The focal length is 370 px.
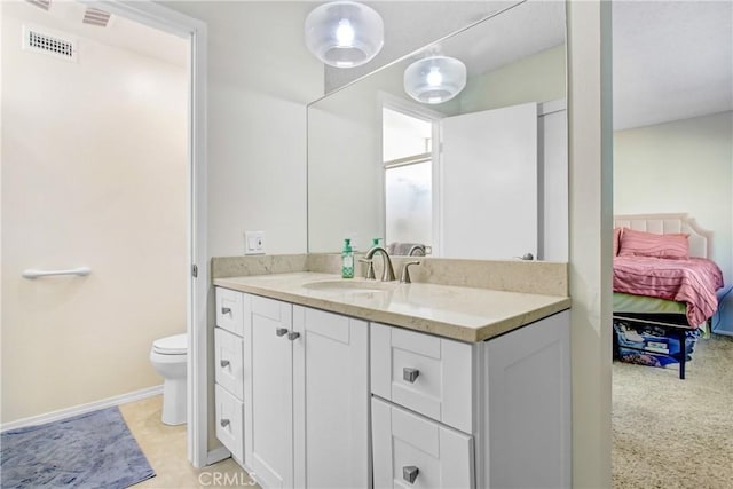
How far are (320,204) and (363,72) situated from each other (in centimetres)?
80

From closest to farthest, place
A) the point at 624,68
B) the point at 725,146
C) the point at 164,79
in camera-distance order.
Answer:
the point at 164,79, the point at 624,68, the point at 725,146

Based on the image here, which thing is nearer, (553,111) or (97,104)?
(553,111)

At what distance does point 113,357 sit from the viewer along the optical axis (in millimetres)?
2432

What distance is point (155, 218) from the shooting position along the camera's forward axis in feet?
8.55

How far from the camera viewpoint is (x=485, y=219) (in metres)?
1.48

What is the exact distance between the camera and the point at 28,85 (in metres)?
2.14

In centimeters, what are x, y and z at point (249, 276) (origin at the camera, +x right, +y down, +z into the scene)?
(-60, 16, 190)

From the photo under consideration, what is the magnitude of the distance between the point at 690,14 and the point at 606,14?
2.07 meters

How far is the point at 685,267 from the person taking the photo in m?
3.26

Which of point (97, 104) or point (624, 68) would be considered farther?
point (624, 68)

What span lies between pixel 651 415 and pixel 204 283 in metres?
2.72

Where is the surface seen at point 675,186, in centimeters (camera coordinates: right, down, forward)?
(388, -74, 464)

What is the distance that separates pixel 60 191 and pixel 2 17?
0.98 meters

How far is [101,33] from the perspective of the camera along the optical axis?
7.48 feet

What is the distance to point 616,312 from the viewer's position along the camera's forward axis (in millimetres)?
3195

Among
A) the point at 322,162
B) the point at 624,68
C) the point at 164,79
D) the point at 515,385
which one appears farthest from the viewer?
the point at 624,68

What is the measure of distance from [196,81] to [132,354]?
186 centimetres

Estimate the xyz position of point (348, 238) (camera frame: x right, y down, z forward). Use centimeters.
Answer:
(-10, -3, 210)

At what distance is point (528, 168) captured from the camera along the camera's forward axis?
53.1 inches

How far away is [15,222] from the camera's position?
210cm

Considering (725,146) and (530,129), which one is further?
(725,146)

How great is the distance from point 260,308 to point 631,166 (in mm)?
5439
